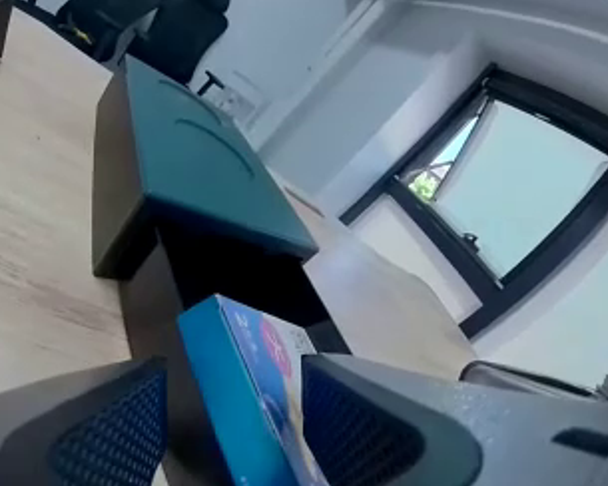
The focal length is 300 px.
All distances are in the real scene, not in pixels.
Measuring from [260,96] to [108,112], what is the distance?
222.8cm

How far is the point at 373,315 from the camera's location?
45.0cm

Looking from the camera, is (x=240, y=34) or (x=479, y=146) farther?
(x=240, y=34)

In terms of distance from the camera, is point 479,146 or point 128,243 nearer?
point 128,243

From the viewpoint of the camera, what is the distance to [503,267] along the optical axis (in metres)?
1.47

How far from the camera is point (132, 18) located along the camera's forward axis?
4.183 feet

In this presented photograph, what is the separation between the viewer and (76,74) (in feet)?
0.90

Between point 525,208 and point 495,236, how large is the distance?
0.690 feet

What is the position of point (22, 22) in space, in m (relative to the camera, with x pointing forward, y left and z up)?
(0.245, 0.386, 0.313)

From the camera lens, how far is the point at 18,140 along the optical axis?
0.498ft

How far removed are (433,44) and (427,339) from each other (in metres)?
1.64

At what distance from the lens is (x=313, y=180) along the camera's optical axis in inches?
69.85

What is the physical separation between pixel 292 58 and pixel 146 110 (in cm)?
235.5

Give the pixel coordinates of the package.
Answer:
[252,429]

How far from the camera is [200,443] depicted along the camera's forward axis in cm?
10.3

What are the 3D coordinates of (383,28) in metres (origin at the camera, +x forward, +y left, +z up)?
(1.874, -0.627, 1.506)

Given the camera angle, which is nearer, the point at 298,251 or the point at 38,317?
the point at 38,317

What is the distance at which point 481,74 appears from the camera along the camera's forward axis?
1462 millimetres
